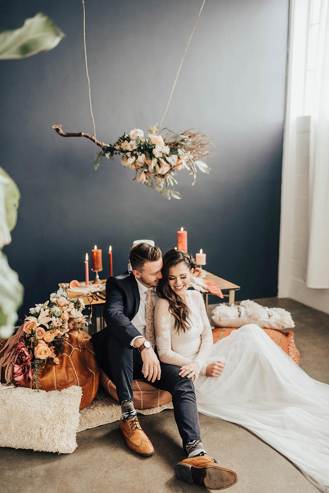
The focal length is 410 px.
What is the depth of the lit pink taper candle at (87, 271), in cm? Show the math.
Endpoints: (86, 252), (87, 285)
Real size: about 22.5 cm
Apparent size = sqrt((87 - 86)^2 + (285 - 252)^2) = 33 px
Distance from the camera = focal length * real size / apparent size = 410 * 22.5 / 33 = 279.5 cm
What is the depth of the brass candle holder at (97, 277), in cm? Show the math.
Endpoints: (91, 268), (93, 284)
Real size: about 11.6 cm
Apparent size = sqrt((93 - 91)^2 + (284 - 268)^2) = 16 px
Distance from the camera = focal length * real size / apparent size = 410 * 11.6 / 16 = 297.2 cm
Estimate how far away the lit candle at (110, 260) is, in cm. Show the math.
Endpoints: (109, 245), (111, 276)
Real size: about 22.1 cm
Apparent size = sqrt((111 - 109)^2 + (276 - 245)^2) = 31 px
Distance from the camera = focal length * real size / apparent size = 410 * 22.1 / 31 = 292.3 cm
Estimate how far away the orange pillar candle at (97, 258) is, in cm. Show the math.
Endpoints: (95, 245), (96, 272)
Real size: about 19.1 cm
Apparent size = sqrt((96 - 95)^2 + (272 - 245)^2) = 27 px
Distance from the camera = focal length * real size / apparent size = 410 * 19.1 / 27 = 290.0 cm
